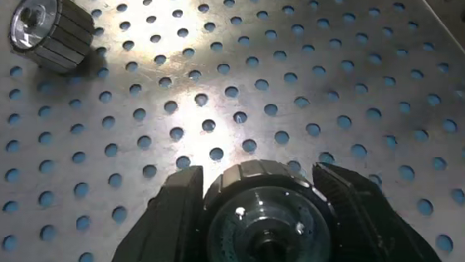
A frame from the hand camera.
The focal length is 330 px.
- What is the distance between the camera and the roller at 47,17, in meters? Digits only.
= 0.152
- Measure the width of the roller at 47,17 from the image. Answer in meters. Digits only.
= 0.040
